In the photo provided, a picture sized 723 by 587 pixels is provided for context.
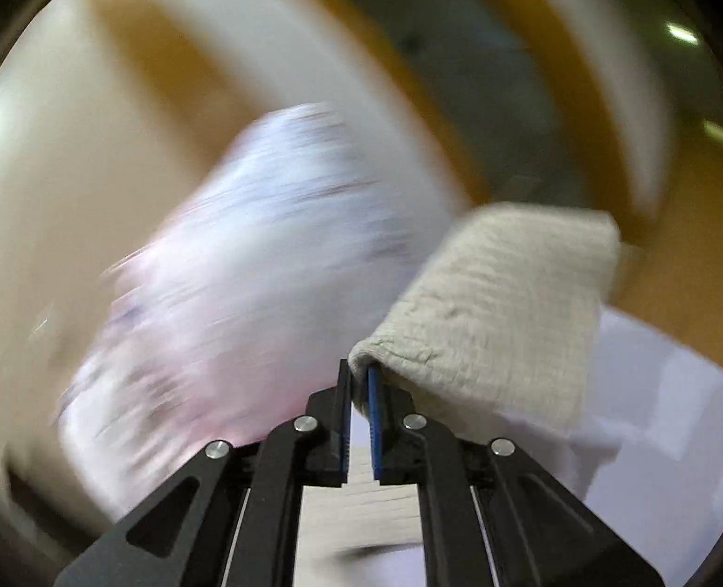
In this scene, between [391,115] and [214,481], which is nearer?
[214,481]

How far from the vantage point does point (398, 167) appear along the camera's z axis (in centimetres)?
54.8

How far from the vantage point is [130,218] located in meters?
0.444

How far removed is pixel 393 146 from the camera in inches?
21.03

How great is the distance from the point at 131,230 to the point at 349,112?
1.709 feet

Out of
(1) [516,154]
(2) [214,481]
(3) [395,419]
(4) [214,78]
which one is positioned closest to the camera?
(2) [214,481]

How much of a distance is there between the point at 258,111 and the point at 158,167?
239 mm

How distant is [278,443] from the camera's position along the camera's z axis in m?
0.067

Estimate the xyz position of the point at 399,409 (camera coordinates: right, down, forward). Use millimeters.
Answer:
(12, 37, 85)

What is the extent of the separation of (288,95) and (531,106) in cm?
110.5

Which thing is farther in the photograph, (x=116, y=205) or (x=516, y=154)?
(x=516, y=154)

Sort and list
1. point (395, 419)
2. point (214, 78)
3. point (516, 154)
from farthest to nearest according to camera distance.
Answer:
point (516, 154), point (214, 78), point (395, 419)

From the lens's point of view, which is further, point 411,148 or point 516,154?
point 516,154

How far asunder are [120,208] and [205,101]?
291 millimetres

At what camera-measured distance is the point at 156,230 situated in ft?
1.535

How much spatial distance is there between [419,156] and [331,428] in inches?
23.28

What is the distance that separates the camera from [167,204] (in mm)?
463

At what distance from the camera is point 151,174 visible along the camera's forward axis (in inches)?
17.26

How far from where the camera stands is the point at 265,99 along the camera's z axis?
46.3cm

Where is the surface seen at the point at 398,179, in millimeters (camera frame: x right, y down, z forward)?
(77, -235, 556)

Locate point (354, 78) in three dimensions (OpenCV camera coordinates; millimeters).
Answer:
(-11, -456, 480)

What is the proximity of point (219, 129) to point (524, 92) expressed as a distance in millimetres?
1289

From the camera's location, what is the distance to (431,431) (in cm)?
7.2
